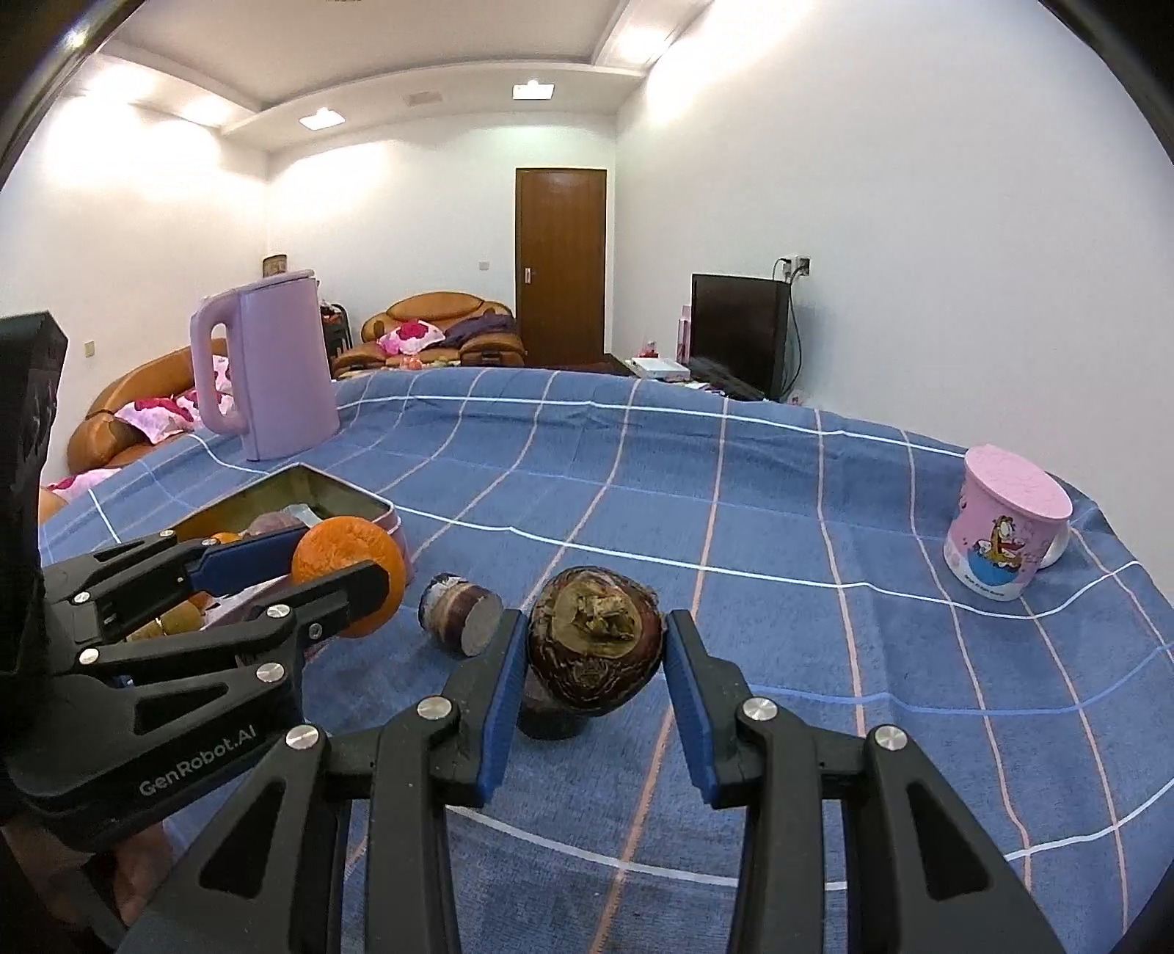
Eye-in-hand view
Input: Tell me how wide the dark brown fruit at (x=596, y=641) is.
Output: Approximately 1.4 in
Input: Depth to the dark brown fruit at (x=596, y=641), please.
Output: Approximately 4.2 in
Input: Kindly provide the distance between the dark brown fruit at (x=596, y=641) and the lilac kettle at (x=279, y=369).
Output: Approximately 19.7 in
